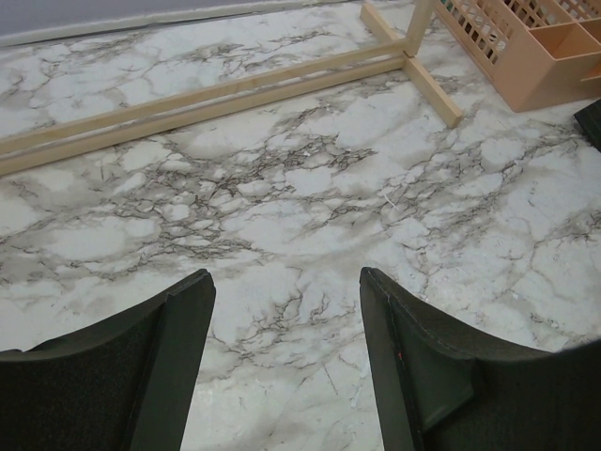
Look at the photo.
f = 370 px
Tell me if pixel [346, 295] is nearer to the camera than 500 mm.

Yes.

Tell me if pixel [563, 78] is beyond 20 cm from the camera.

Yes.

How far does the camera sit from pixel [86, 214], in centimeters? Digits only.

40.9

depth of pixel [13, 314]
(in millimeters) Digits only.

353

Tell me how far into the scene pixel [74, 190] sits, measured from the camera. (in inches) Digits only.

16.7

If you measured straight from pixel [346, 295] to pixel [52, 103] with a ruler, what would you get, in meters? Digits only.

0.460

